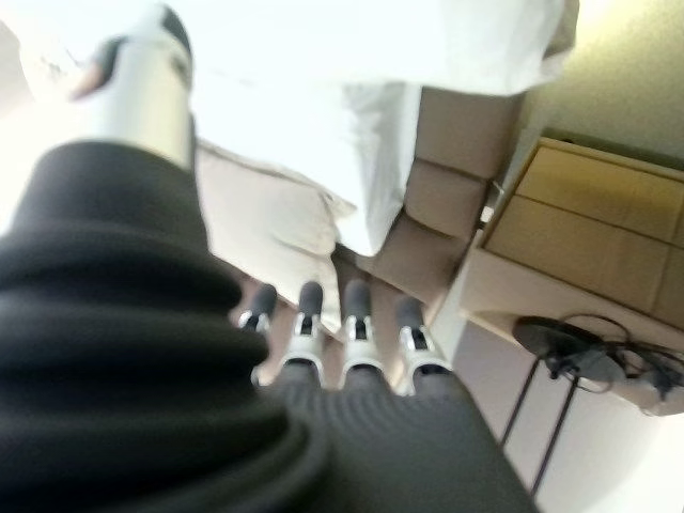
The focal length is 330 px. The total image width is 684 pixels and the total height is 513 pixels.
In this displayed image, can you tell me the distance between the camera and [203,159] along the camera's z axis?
2.623 ft

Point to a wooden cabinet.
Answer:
[577, 246]

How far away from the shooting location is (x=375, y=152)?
59.6 cm

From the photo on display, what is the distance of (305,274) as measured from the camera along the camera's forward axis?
2.589 ft

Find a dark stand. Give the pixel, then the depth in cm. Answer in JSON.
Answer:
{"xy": [565, 362], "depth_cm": 58.1}

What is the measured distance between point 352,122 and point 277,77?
127mm

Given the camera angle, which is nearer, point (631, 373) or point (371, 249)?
point (631, 373)

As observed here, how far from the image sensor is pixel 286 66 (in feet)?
1.511

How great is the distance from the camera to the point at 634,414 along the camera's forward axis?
69.0 centimetres

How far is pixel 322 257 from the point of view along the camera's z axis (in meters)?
0.798

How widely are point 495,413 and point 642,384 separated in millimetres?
280

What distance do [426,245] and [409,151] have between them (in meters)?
0.258

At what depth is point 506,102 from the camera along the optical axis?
20.65 inches

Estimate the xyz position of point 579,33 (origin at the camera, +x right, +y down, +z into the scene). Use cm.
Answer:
(39.2, -29.7, 51.5)

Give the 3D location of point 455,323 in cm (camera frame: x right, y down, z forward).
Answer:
(33.9, 22.0, 82.9)

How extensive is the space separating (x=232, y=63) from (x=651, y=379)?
30.79 inches

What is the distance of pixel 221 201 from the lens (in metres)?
0.758
